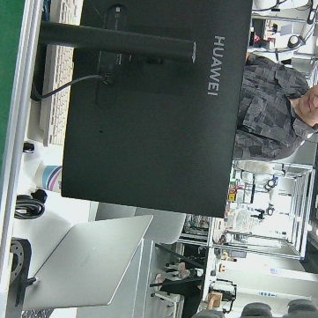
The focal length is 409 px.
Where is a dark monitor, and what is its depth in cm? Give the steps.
Position in the image: (159, 91)
Edges: (77, 85), (238, 106)
Apparent span = sqrt((238 - 77)^2 + (106 - 85)^2) = 162 px
Physical span: about 30.4 cm
Distance = focal length * physical span / apparent span = 409 * 30.4 / 162 = 76.8 cm
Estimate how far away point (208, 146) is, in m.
0.752
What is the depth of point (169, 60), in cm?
73.1
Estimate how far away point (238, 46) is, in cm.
73.5
